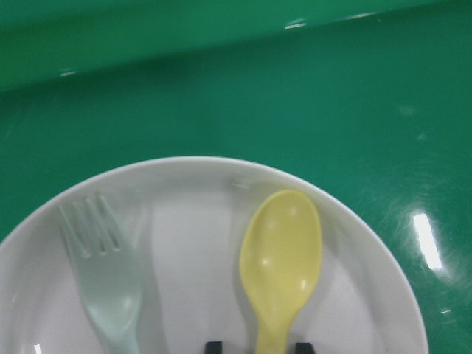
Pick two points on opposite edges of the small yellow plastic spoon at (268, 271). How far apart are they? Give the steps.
True size ≈ 3.4 cm
Edge pixels: (239, 271), (320, 271)
Size in the image = 320 - 239 = 81 px
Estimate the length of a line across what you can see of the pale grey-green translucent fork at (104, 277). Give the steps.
True size ≈ 2.7 cm
Edge pixels: (77, 285), (139, 267)
Size in the image = √((139 - 77)² + (285 - 267)²) = 65 px
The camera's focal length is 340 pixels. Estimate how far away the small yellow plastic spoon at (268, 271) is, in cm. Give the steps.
Distance = focal length · true size / size in the image = 340 · 3.4 / 81 = 14.3 cm
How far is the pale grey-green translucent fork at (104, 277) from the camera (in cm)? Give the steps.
Distance = focal length · true size / size in the image = 340 · 2.7 / 65 = 14.1 cm
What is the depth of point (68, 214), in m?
0.139
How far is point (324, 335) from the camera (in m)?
0.153
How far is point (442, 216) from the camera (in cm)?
16.4
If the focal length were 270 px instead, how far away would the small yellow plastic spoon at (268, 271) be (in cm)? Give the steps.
Distance = focal length · true size / size in the image = 270 · 3.4 / 81 = 11.3 cm
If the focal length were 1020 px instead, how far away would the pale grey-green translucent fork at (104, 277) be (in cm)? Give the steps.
Distance = focal length · true size / size in the image = 1020 · 2.7 / 65 = 42.4 cm
